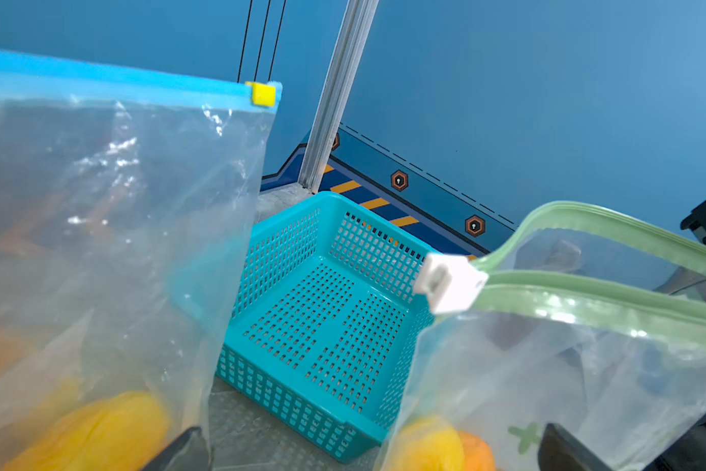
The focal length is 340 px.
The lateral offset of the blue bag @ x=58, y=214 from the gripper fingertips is 9.7 centimetres to the left.
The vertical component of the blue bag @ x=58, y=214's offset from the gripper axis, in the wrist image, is 5.0 centimetres up.
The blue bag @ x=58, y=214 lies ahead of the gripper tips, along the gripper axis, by 3.5 centimetres.
